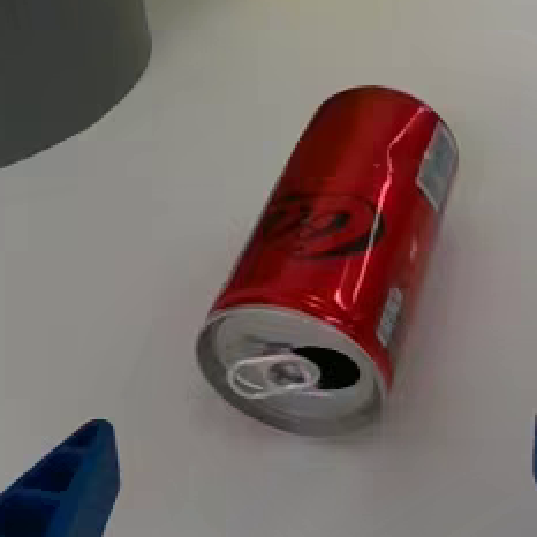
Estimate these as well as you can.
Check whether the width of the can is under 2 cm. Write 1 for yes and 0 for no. 0
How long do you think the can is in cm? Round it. Around 11 cm long.
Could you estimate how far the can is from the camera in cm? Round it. The camera is 22 cm from the can.
